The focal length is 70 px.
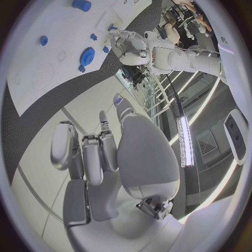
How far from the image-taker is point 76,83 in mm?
268

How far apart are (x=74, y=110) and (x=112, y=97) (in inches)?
28.61

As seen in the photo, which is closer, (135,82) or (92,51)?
(92,51)

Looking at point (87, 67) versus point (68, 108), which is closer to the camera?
point (87, 67)

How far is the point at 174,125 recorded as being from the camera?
7.847 ft

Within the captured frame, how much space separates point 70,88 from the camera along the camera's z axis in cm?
24.6

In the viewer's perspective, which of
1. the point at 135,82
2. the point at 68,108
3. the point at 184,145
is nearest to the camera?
the point at 184,145

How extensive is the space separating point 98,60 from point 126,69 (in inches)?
76.25

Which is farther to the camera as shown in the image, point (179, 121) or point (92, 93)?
point (92, 93)

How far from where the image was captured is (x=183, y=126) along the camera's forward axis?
495 mm

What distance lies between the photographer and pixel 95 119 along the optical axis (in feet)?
3.74

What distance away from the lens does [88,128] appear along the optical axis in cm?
104.1

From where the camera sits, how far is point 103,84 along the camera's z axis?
1.16m

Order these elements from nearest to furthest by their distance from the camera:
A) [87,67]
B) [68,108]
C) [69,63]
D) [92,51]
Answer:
[69,63]
[92,51]
[87,67]
[68,108]

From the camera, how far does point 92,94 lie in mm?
1046

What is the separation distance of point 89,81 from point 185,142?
2.601 ft

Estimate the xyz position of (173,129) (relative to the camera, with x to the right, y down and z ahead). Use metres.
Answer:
(1.963, 0.108, 2.394)

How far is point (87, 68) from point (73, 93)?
131mm

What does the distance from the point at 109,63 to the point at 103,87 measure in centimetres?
85.4

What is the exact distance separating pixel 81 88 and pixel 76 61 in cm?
20.1

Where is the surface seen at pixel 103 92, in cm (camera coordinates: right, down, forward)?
(-35.9, -48.1, 119.8)

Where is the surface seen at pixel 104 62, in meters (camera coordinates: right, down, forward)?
(-0.108, -0.292, 0.335)

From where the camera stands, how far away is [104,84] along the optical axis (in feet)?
3.86
